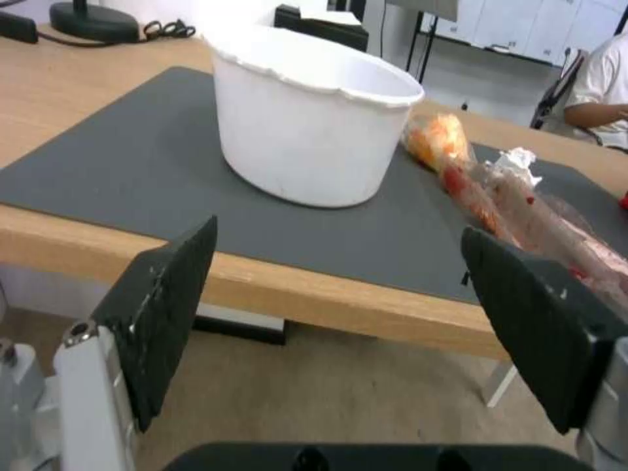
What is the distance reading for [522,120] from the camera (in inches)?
116.00

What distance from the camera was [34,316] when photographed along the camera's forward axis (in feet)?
3.677

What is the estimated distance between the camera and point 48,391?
7.4 cm

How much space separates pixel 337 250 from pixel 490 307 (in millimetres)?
178

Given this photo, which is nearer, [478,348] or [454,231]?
[478,348]

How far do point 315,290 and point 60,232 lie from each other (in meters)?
0.192

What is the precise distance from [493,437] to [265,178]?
4.122 ft

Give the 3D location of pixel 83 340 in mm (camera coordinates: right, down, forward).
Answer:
(-53, 18, 73)

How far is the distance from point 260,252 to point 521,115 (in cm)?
343.6

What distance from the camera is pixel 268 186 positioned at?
12.23 inches

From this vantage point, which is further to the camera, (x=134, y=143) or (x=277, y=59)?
(x=277, y=59)

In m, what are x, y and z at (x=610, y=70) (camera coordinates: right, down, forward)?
(1.550, -0.651, 1.650)

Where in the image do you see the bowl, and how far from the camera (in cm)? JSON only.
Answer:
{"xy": [307, 131], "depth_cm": 27.5}

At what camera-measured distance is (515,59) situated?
2.744 metres

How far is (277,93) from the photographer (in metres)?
0.261

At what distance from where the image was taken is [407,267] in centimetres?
28.5

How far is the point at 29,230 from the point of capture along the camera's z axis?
0.228m

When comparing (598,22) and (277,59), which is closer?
(277,59)
